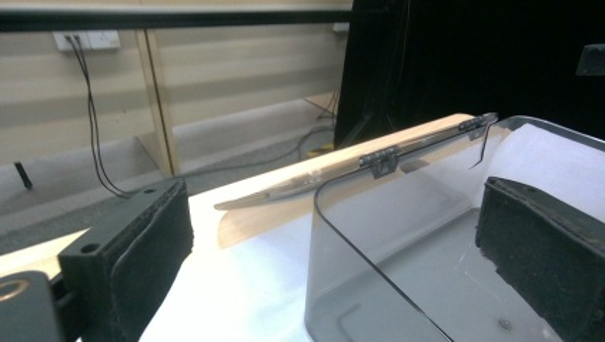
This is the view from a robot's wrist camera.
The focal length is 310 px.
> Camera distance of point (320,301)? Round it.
Around 20 cm
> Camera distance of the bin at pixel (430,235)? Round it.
Around 26 cm
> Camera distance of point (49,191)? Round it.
Around 128 cm
